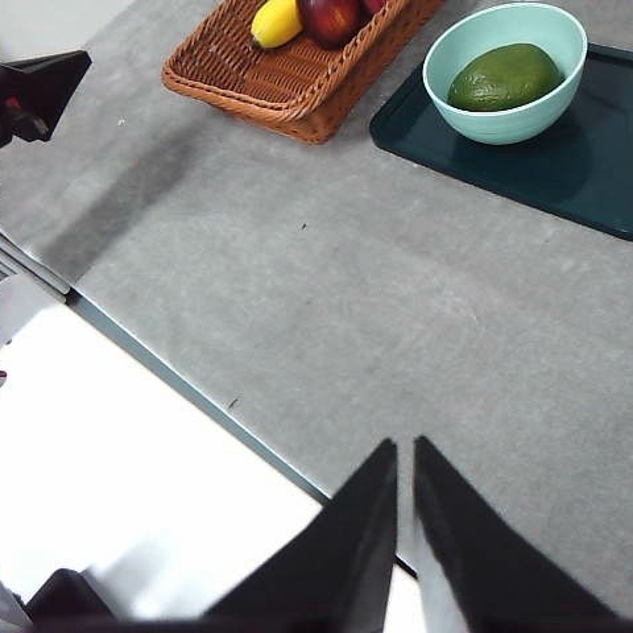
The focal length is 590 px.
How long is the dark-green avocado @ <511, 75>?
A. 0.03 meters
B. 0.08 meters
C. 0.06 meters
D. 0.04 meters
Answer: B. 0.08 meters
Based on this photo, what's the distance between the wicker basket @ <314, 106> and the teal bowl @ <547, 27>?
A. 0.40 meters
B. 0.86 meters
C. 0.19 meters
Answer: C. 0.19 meters
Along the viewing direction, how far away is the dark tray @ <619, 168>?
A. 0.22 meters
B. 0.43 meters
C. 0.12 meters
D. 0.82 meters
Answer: B. 0.43 meters
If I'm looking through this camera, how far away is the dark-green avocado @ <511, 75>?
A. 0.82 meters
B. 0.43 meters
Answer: B. 0.43 meters
